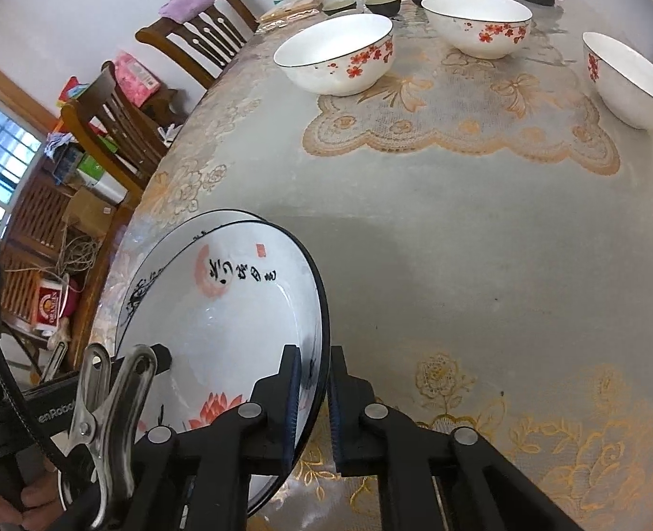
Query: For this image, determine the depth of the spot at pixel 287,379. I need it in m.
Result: Maybe 0.093 metres.
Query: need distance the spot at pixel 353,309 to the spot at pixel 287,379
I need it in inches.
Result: Best guess: 3.6 inches.
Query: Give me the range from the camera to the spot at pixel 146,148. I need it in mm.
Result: Roughly 758 millimetres.
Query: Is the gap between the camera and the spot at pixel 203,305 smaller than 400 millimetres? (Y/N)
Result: Y.
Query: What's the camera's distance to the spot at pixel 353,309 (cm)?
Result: Close to 18.0 centimetres.
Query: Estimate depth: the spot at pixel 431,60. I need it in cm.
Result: The spot at pixel 431,60 sits about 25.5 centimetres away.
